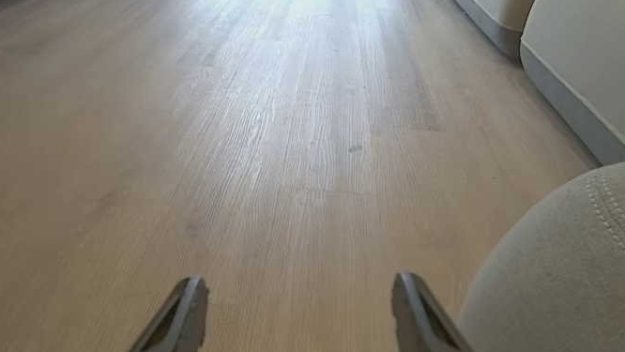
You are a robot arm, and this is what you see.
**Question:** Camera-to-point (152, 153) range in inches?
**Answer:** 36.9 inches.

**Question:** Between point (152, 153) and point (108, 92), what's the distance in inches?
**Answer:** 13.7 inches.

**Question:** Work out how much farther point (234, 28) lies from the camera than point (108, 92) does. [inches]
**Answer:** 21.2 inches.

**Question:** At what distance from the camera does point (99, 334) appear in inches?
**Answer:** 21.9 inches.

